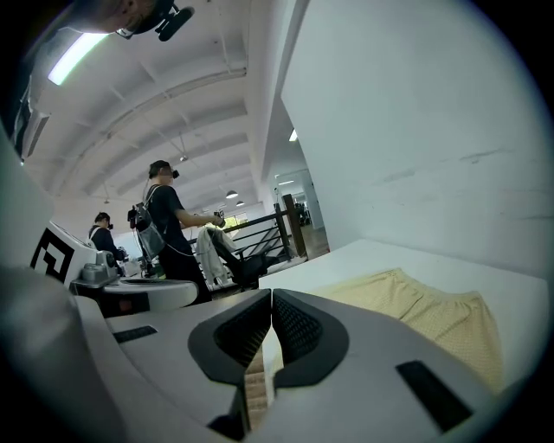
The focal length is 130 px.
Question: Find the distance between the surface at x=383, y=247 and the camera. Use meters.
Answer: 0.493 m

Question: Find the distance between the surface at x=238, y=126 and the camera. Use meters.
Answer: 2.904 m

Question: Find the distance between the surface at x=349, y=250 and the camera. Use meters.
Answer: 0.607 m

